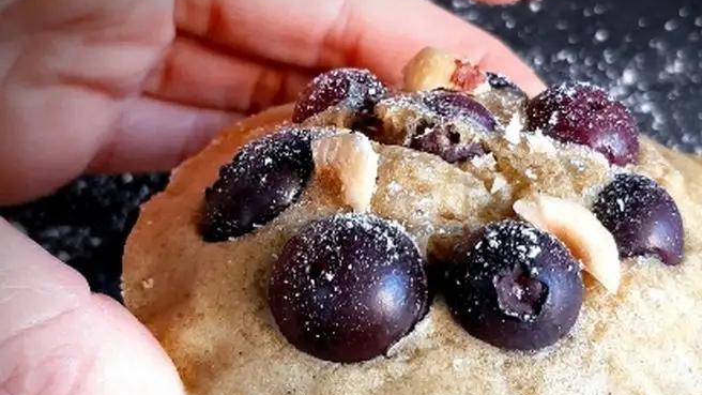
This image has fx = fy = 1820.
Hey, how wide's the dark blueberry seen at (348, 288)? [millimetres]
16mm
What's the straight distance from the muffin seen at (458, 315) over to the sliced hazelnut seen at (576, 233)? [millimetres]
15mm
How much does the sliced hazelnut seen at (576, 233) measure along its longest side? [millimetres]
12mm
